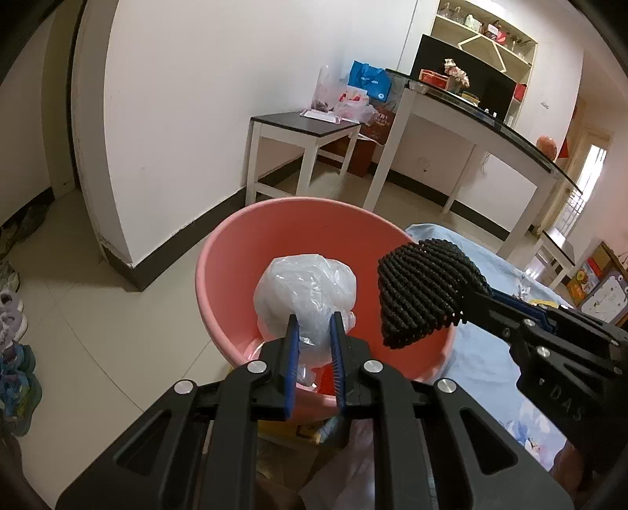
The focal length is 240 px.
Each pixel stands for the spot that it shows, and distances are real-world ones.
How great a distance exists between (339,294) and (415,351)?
12.0 centimetres

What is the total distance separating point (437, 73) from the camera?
1038 mm

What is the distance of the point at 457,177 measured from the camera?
1.635 meters

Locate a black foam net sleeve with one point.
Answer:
[424, 294]

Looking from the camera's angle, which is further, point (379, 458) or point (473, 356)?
point (473, 356)

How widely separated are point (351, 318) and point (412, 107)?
0.751 m

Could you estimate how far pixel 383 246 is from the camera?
26.9 centimetres

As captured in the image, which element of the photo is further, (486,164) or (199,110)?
(486,164)

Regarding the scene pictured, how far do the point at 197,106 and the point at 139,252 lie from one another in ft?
1.576

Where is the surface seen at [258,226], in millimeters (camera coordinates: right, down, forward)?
(-58, -32, 242)

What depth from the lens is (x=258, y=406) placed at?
0.207 feet

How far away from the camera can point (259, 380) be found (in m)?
0.072

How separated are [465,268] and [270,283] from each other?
0.420ft

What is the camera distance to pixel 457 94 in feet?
3.350

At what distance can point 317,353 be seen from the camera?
117 mm

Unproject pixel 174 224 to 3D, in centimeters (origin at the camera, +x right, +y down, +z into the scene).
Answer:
(-47.8, -11.6, 71.9)

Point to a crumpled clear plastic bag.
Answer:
(304,290)

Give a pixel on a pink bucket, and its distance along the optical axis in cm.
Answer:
(220, 251), 19.3 cm

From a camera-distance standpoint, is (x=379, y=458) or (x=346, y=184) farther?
(x=346, y=184)

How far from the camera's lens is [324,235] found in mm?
283
